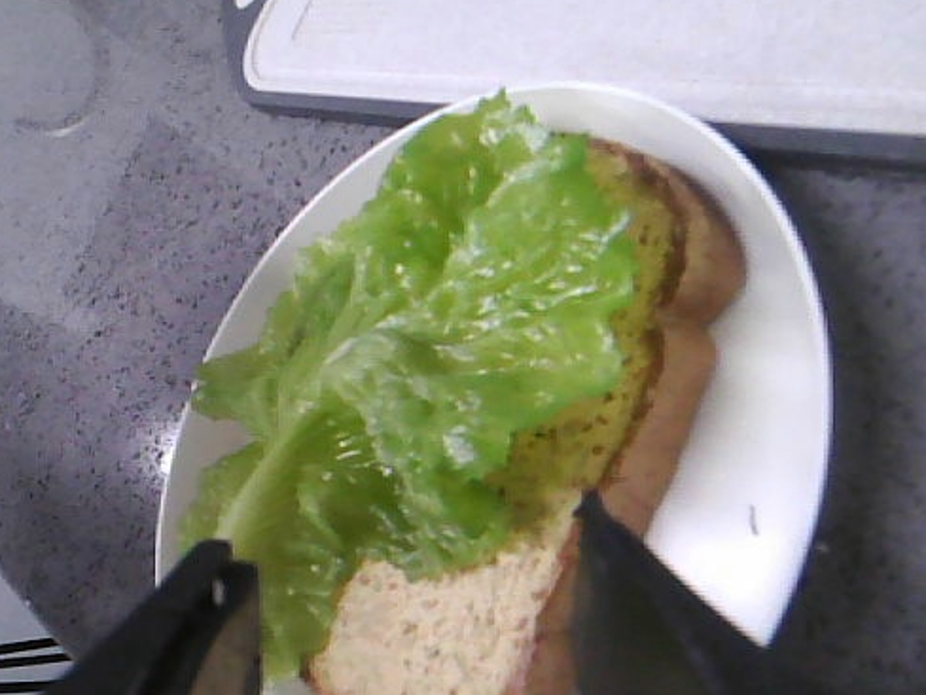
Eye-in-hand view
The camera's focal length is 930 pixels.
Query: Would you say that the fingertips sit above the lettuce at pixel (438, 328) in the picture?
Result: No
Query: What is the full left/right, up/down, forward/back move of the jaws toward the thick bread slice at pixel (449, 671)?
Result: Right by 8mm, down by 56mm and forward by 54mm
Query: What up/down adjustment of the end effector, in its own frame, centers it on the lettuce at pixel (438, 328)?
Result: Up by 4mm
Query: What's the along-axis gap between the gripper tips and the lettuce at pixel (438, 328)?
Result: 91mm
